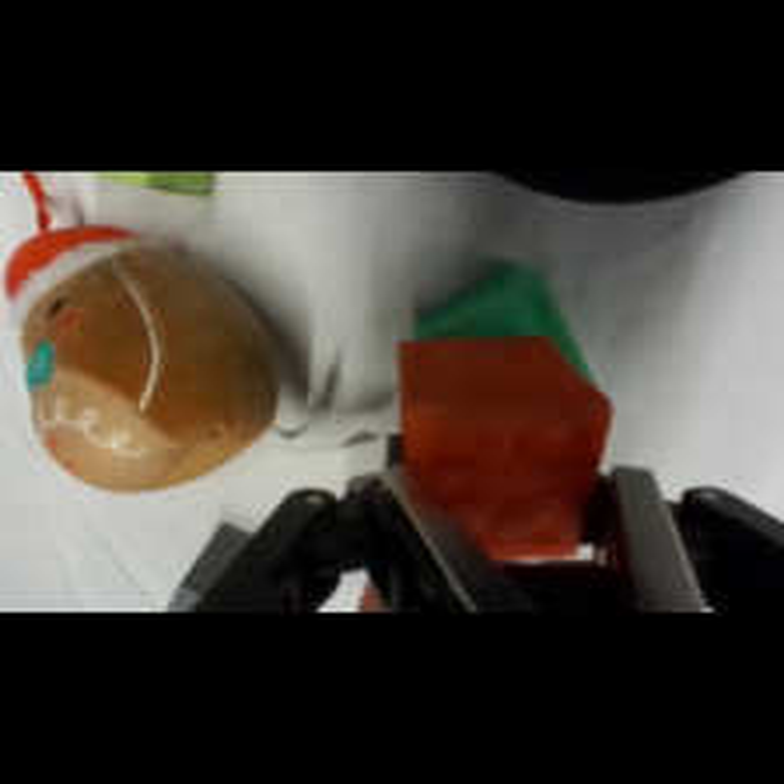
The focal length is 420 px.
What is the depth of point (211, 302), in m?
0.16
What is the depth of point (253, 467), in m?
0.24
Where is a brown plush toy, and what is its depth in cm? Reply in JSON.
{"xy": [145, 372], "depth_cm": 14.0}
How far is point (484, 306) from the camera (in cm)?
15.7
